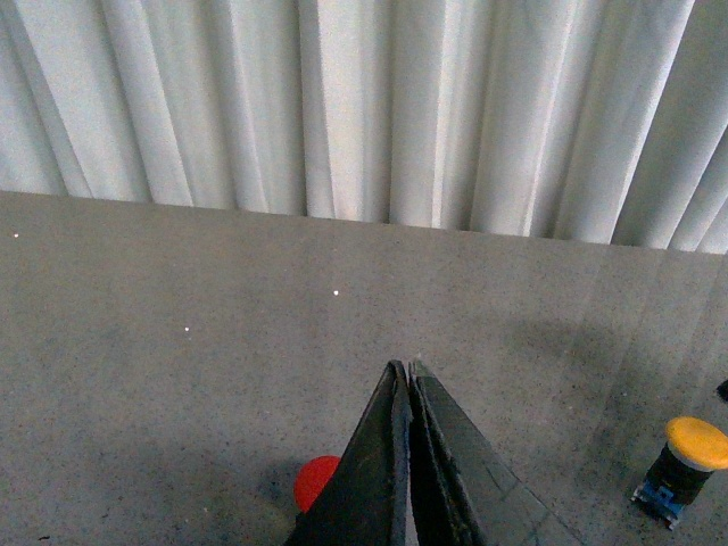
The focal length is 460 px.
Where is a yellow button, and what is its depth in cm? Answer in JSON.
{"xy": [680, 472], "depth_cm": 29.1}
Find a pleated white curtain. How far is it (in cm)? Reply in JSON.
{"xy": [340, 102], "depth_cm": 62.3}
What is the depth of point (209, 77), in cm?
65.2
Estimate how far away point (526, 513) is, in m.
0.060
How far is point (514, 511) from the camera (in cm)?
6.1
